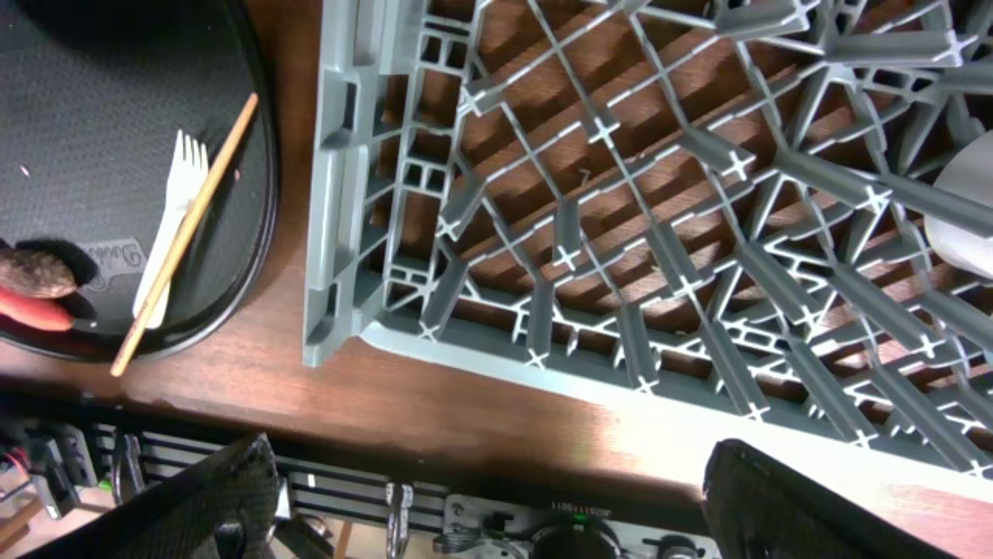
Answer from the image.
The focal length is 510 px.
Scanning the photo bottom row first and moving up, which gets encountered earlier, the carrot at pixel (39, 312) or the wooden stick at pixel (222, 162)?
The carrot
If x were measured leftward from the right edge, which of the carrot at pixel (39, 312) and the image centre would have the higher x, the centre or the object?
The object
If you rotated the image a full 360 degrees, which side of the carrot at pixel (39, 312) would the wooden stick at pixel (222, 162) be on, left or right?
Right
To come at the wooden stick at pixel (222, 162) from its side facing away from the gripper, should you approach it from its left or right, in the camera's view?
Left
